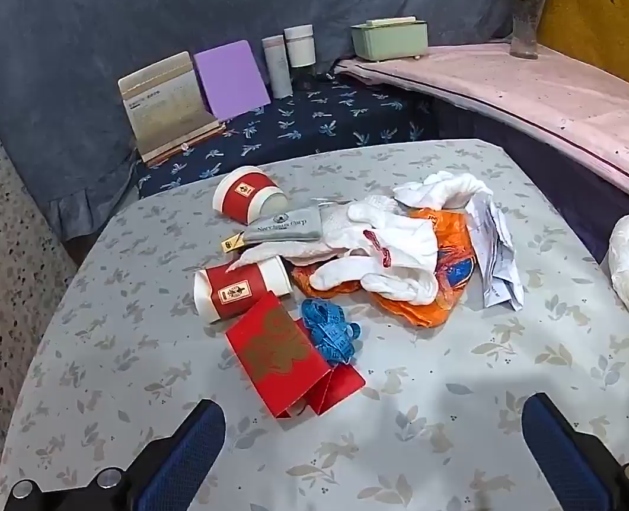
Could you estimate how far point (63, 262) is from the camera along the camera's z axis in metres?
0.764

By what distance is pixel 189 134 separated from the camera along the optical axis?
819 millimetres

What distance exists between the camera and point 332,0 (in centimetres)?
88.9

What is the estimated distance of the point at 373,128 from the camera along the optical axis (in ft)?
2.649

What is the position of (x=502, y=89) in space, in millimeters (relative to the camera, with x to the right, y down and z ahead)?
(347, -334, 587)

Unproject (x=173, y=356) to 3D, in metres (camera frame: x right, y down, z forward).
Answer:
(-0.135, 0.091, 0.317)

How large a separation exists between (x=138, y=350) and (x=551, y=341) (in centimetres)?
38.1

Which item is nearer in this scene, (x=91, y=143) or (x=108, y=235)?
(x=108, y=235)

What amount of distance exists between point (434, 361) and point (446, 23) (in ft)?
3.950

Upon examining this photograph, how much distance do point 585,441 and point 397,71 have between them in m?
0.895

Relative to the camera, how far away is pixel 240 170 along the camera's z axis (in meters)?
0.477

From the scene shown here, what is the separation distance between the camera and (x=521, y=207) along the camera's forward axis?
0.377 m

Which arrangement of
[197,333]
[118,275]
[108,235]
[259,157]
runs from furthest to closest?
[259,157] > [108,235] > [118,275] > [197,333]

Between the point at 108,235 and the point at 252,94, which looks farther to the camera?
the point at 252,94

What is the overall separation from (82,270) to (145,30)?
67.5 centimetres

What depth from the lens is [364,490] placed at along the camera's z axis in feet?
0.644

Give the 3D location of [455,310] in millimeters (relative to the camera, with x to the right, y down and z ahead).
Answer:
(117, 46, 287)

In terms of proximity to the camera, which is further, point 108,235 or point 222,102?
point 222,102

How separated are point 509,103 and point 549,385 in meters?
0.520

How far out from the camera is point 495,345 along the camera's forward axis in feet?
0.832

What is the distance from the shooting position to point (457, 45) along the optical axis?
106.4cm

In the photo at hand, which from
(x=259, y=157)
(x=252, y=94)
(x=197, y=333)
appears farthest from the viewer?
(x=252, y=94)

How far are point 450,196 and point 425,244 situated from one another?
8.0cm
